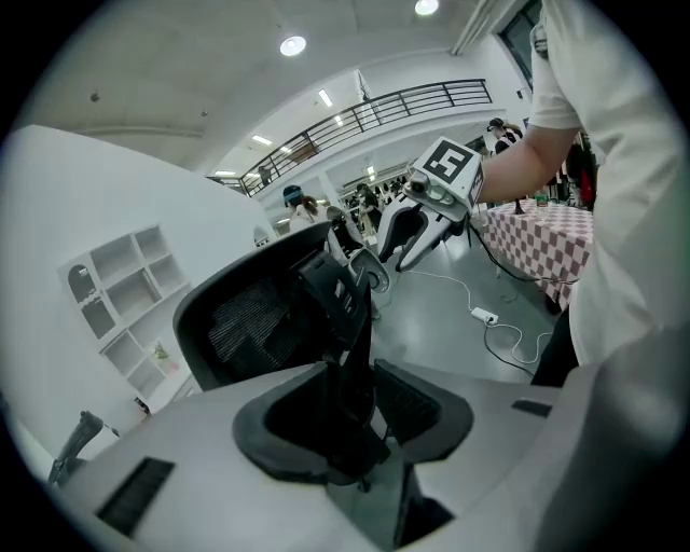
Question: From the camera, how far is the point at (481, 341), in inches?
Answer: It's roughly 38.0 inches from the lens.

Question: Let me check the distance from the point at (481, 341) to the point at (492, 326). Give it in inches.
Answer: My estimate is 6.9 inches.

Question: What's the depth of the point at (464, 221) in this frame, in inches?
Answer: 8.0 inches.

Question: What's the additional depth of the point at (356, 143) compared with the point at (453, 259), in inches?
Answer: It's 53.6 inches deeper.

